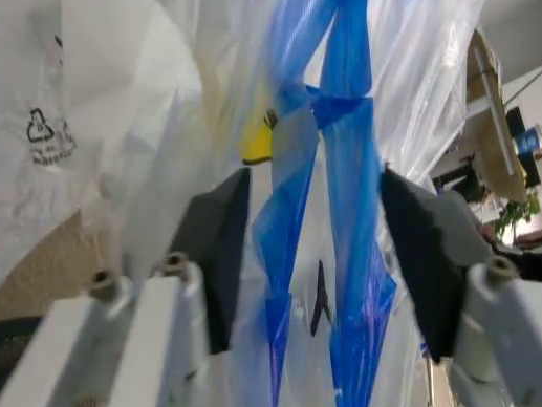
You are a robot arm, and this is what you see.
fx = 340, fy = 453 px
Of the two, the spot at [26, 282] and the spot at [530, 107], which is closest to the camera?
the spot at [26, 282]

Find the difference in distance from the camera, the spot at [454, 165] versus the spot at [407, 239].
2.639 m

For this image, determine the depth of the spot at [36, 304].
0.451 m

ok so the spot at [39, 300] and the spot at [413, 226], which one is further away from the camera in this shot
the spot at [39, 300]

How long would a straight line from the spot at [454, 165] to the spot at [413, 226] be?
3.052 m

